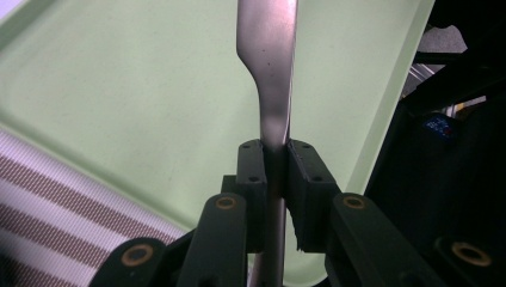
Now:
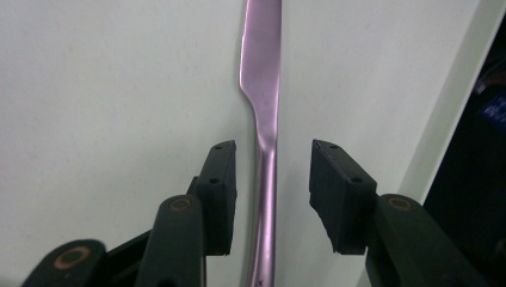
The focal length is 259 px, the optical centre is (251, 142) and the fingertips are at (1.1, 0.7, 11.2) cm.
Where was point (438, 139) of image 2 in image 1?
[380, 129]
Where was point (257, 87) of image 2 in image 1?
[260, 55]
